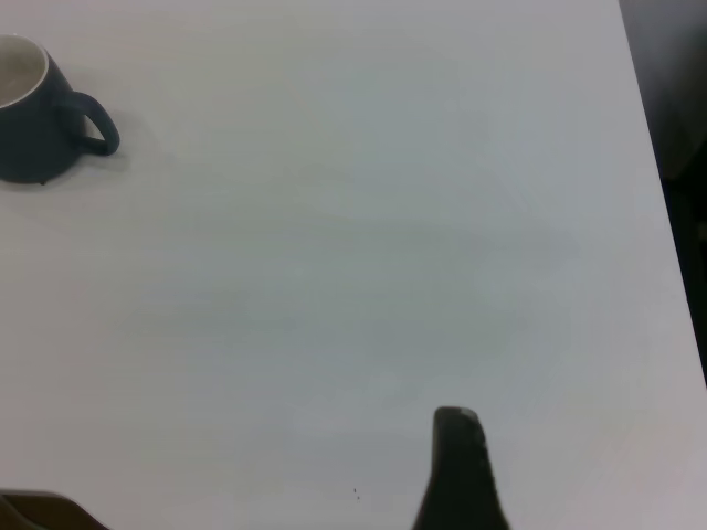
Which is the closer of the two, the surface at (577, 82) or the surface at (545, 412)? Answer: surface at (545, 412)
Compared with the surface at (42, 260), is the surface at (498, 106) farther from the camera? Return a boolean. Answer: True
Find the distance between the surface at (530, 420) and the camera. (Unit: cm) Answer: 47.8
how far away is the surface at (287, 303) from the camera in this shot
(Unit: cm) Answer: 51.4
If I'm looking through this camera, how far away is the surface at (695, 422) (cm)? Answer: 48.0
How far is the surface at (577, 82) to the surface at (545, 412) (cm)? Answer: 31.6
